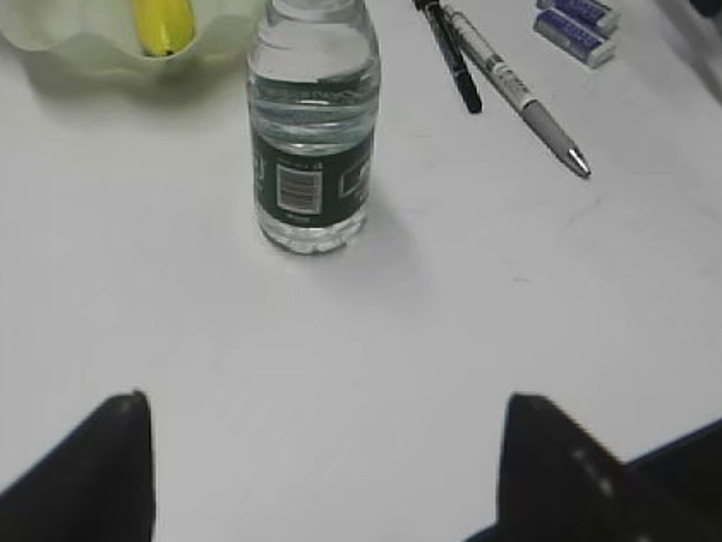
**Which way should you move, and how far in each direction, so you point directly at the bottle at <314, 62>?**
0.1 cm left and 1.7 cm up

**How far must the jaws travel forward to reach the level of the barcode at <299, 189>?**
around 26.5 cm

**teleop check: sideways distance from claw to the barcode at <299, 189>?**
0.7 cm left

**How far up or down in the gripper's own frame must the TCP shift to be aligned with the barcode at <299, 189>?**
4.6 cm down

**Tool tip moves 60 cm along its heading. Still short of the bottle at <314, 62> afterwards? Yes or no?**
no

